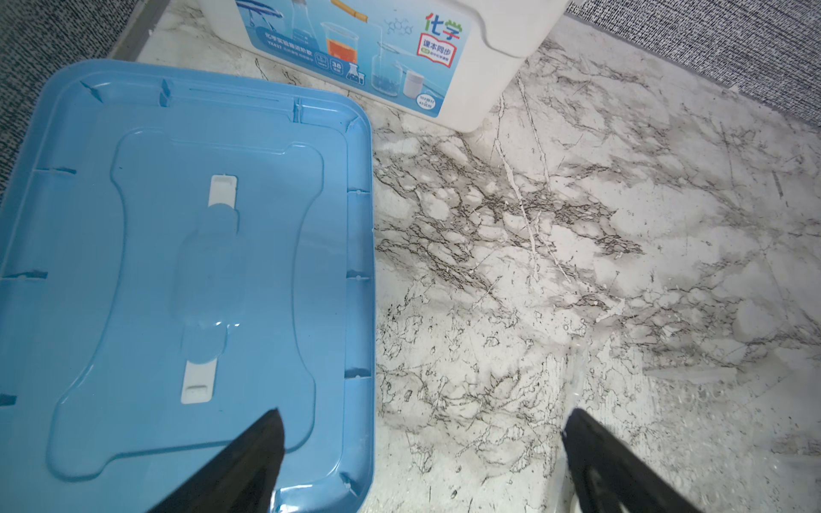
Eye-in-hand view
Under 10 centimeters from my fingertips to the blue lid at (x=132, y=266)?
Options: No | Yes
No
